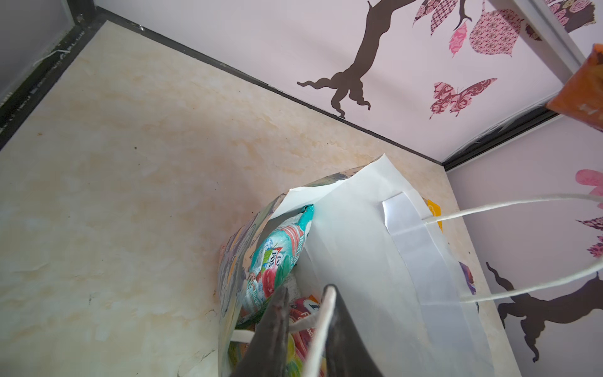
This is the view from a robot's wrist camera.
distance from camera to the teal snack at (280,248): 257 mm.
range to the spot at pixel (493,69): 589 mm.
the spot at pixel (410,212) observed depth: 206 mm.
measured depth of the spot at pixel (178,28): 468 mm.
